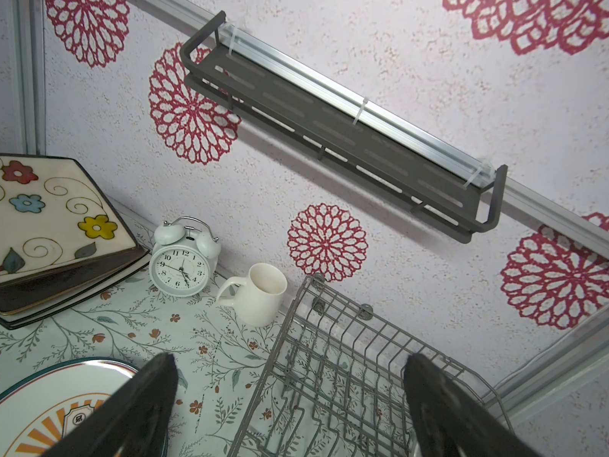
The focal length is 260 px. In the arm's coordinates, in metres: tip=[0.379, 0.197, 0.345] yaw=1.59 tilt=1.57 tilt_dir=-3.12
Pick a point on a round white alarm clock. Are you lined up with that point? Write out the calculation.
Round white alarm clock: at (184, 262)
Going straight down, the gripper lands: below the image
Offset right in the image ≈ -0.121 m
Offset up in the image ≈ 0.312 m
Image right, in the arm's axes = (cos(yaw), sin(yaw)) = (cos(1.59), sin(1.59)) = (-0.019, 1.000)
Image up, in the arm's axes = (-sin(yaw), cos(yaw)) = (-1.000, -0.019)
Move = offset right * image right + offset up * image up = -0.121 * (-0.019, 1.000) + 0.312 * (-1.000, -0.019) = (-0.310, -0.127) m
Goal = tip + move = (0.379, 0.197) + (-0.310, -0.127) = (0.069, 0.070) m
Length of the move = sqrt((-0.310)^2 + (-0.127)^2) = 0.335 m
Lined up (within 0.02 m)? 0.335 >= 0.02, so no
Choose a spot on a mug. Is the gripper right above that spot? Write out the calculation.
Mug: at (257, 299)
Going straight down, the gripper lands: below the image
Offset right in the image ≈ 0.023 m
Offset up in the image ≈ 0.302 m
Image right, in the arm's axes = (cos(yaw), sin(yaw)) = (cos(1.59), sin(1.59)) = (-0.019, 1.000)
Image up, in the arm's axes = (-sin(yaw), cos(yaw)) = (-1.000, -0.019)
Move = offset right * image right + offset up * image up = 0.023 * (-0.019, 1.000) + 0.302 * (-1.000, -0.019) = (-0.302, 0.017) m
Goal = tip + move = (0.379, 0.197) + (-0.302, 0.017) = (0.077, 0.214) m
Length of the move = sqrt((-0.302)^2 + 0.017^2) = 0.302 m
Lined up (within 0.02 m)? 0.302 >= 0.02, so no
